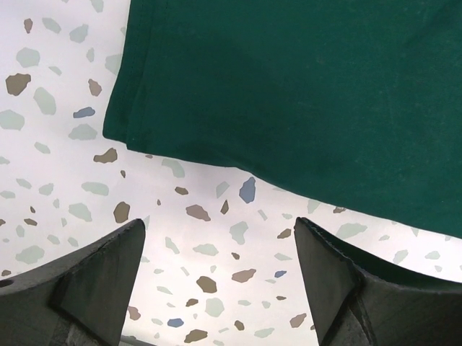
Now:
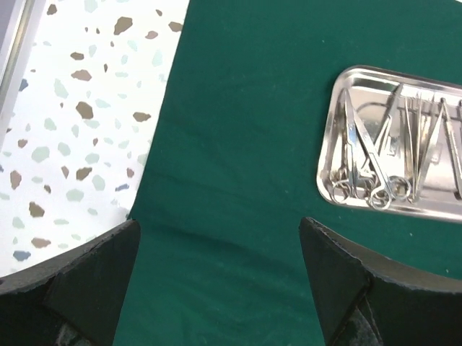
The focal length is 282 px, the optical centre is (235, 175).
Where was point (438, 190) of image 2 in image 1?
out of view
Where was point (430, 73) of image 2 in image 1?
out of view
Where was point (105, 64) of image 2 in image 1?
out of view
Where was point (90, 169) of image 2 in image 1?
[28, 76]
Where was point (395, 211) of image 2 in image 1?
out of view
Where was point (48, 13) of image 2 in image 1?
out of view
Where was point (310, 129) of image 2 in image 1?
[430, 21]
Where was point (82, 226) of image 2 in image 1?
[31, 169]
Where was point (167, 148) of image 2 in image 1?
[155, 46]
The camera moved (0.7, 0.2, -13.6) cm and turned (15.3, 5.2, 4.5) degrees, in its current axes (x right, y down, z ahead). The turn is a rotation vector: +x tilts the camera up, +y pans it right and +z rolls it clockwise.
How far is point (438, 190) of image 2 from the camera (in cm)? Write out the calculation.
In image 1: out of view, so can't triangulate
Depth by eye ≈ 35.7 cm
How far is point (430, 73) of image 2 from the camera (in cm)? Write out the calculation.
In image 1: out of view, so can't triangulate
Depth by eye ≈ 34.1 cm
